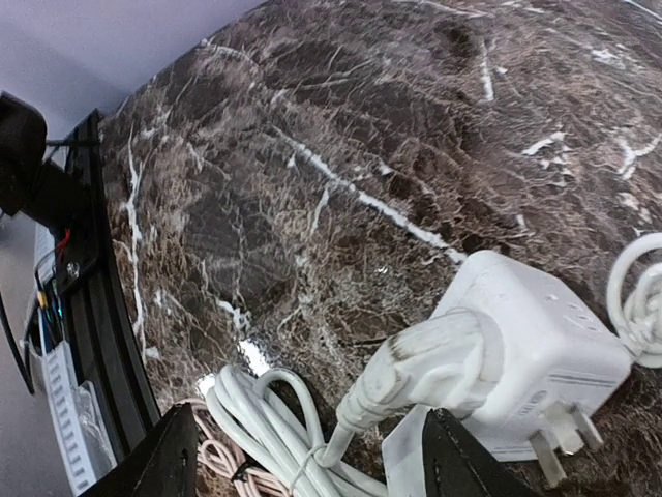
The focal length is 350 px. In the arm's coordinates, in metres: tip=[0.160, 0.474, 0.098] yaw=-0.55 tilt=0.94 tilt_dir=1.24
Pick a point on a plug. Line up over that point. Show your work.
Plug: at (566, 364)
Where the gripper would land: (339, 426)
Gap right in the picture ≈ 0.071 m
Gap up in the picture ≈ 0.011 m
Picture right, in the arm's axes = (cos(yaw), sin(yaw)) = (cos(-0.55), sin(-0.55)) = (0.853, -0.523)
Picture up, in the arm's axes = (-sin(yaw), cos(yaw)) = (0.523, 0.853)
Move = gap right × picture right + gap up × picture up = 0.071 × (0.853, -0.523) + 0.011 × (0.523, 0.853) = (0.066, -0.028) m
New position = tip + move = (0.160, 0.474) + (0.066, -0.028) = (0.226, 0.446) m
Length of the move = √(0.066² + (-0.028)²) = 0.072 m
Lined up already (within 0.02 m)? 0.072 ≥ 0.02, so no
